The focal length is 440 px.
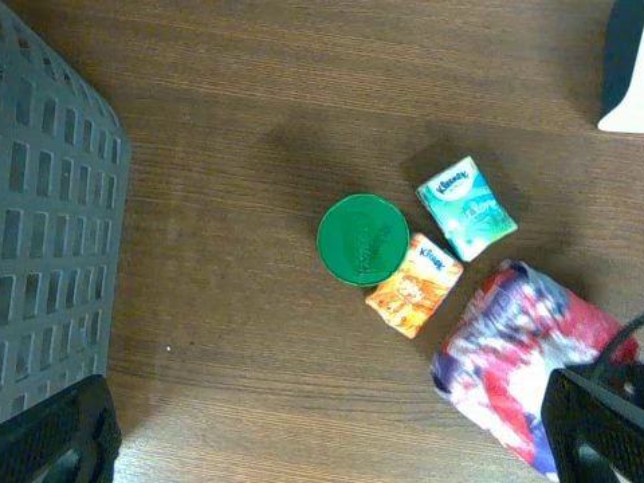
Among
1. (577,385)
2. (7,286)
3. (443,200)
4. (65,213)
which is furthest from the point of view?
(443,200)

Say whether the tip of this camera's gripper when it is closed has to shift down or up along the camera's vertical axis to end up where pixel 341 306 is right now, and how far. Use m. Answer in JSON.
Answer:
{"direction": "down", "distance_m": 0.025}

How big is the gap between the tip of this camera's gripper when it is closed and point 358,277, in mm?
216

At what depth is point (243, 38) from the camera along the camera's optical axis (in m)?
0.40

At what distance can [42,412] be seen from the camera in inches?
2.97

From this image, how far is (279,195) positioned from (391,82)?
0.473 feet

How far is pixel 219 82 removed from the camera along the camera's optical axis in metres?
0.40

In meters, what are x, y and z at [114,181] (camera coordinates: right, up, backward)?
(-0.178, 0.051, -0.379)

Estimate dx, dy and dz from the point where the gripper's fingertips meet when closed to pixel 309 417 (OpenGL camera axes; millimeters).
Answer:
(-13, -125, -296)

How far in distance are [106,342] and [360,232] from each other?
0.846 ft

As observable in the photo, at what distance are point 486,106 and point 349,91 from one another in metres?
0.12

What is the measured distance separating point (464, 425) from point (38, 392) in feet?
1.10

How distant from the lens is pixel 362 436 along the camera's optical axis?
1.272ft

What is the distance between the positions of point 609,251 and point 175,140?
0.41 m

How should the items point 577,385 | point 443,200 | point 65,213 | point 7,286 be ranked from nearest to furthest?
point 577,385, point 7,286, point 65,213, point 443,200

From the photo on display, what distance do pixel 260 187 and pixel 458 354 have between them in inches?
8.68

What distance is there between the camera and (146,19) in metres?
0.41

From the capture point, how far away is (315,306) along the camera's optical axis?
0.39 m

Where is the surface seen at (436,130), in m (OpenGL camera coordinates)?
(0.104, 0.100, -0.391)

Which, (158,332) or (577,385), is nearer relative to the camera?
(577,385)

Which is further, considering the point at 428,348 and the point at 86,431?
the point at 428,348

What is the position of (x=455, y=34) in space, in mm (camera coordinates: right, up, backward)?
(122, 189, -393)

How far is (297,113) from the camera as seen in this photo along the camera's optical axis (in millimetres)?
399

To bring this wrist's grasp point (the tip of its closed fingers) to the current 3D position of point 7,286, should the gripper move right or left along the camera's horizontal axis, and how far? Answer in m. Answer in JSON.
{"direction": "left", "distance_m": 0.181}

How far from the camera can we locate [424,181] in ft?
1.28

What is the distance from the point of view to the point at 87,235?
1.117 feet
